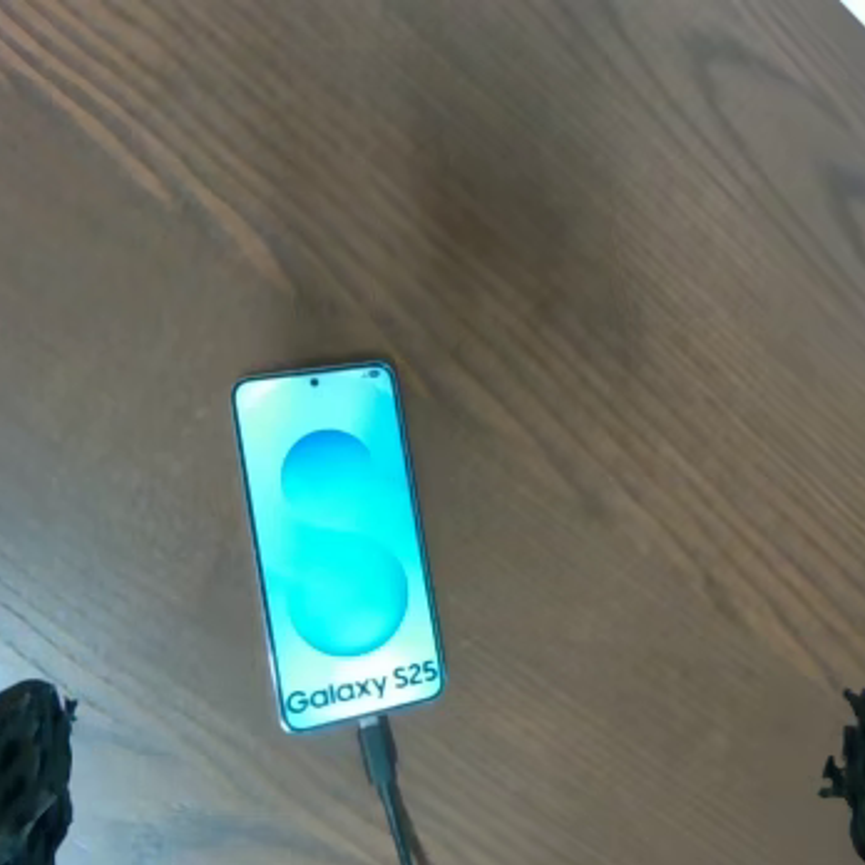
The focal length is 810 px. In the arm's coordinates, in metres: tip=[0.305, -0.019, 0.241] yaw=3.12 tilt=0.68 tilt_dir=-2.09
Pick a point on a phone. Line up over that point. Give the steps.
Phone: pixel (319, 426)
Going straight down, the gripper lands at: (230, 601)
Offset right in the picture ≈ 0.031 m
Offset up in the picture ≈ 0.073 m
Picture right, in the arm's axes = (cos(yaw), sin(yaw)) = (cos(3.12), sin(3.12)) = (-1.000, 0.022)
Picture up, in the arm's axes = (-sin(yaw), cos(yaw)) = (-0.022, -1.000)
Move = offset right × picture right + offset up × picture up = 0.031 × (-1.000, 0.022) + 0.073 × (-0.022, -1.000) = (-0.033, -0.072) m
Target = tip + move = (0.305, -0.019) + (-0.033, -0.072) = (0.272, -0.091) m
Length of the move = √((-0.033)² + (-0.072)²) = 0.079 m
Lined up already (within 0.02 m)? 0.079 ≥ 0.02, so no
